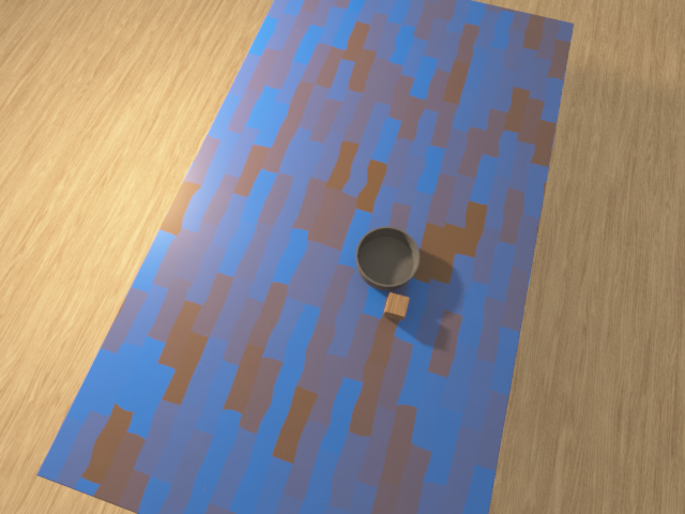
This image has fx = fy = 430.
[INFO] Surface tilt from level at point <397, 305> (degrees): 0
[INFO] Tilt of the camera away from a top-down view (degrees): 20
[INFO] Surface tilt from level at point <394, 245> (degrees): 1
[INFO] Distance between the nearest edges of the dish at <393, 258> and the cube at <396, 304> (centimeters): 1.0
